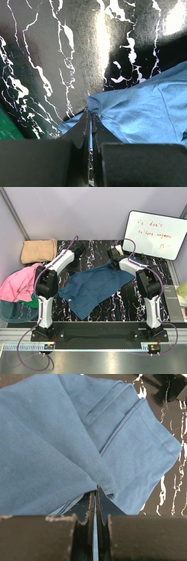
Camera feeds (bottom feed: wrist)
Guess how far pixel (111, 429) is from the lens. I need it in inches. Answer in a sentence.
It's 7.4 inches away.
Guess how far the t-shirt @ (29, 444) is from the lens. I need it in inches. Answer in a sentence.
It's 5.2 inches away.
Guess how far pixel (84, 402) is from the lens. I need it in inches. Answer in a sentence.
It's 6.7 inches away.
